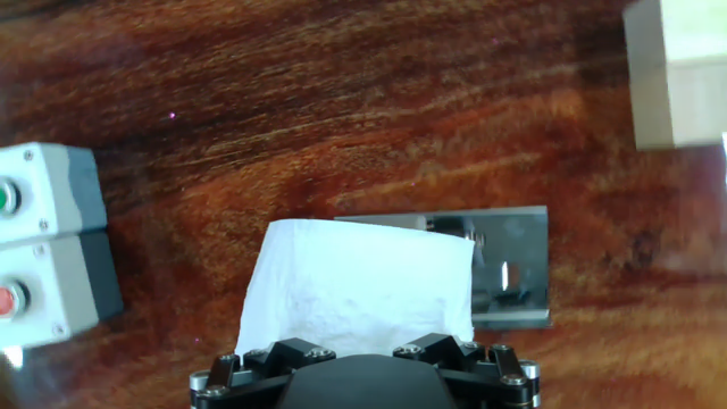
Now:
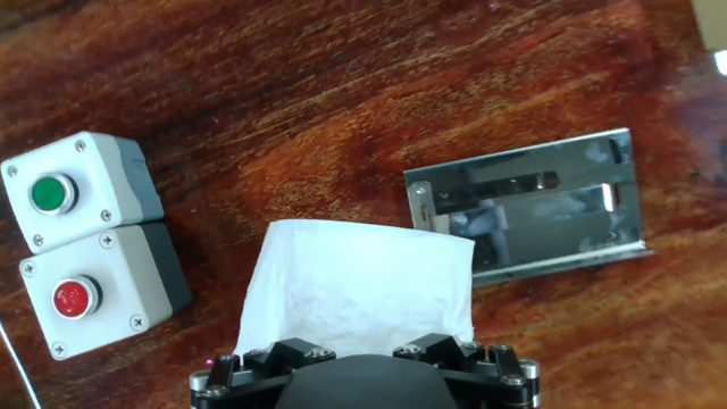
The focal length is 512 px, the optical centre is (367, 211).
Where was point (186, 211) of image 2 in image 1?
[128, 224]
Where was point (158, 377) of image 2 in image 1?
[82, 373]
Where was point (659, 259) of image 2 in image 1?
[561, 331]
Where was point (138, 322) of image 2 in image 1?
[59, 328]
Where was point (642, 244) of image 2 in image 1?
[547, 314]
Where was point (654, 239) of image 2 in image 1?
[560, 311]
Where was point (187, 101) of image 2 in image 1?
[144, 120]
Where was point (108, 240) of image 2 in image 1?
[41, 250]
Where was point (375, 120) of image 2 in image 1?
[317, 165]
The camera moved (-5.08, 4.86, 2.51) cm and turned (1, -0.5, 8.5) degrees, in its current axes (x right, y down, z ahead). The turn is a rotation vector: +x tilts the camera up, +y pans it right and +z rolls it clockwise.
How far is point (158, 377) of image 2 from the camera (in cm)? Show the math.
Match in image 1: (82, 373)
Lens distortion: small
Without the rotation = (82, 373) rotated by (-1, 0.5, -8.5) degrees = (114, 422)
Disparity in y = 422 - 377 = 45 px
Pixels from centre = 422 - 211 = 211 px
Depth = (focal length * move down - pixels from centre * move ahead) / disparity = (512 * 4.86 - 211 * 2.51) / 45 = (2488.32 - 529.61) / 45 = 1958.71 / 45 = 43.5 cm
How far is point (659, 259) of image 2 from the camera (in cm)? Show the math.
Match in image 1: (561, 331)
Lens distortion: small
Without the rotation = (561, 331) rotated by (-1, 0.5, -8.5) degrees = (583, 310)
Disparity in x = 583 - 659 = -76 px
Pixels from centre = 583 - 367 = 216 px
Depth = (focal length * move right - pixels from centre * move ahead) / disparity = (512 * (-5.08) - 216 * 2.51) / (-76) = (-2600.96 - 542.16) / (-76) = -3143.12 / (-76) = 41.4 cm
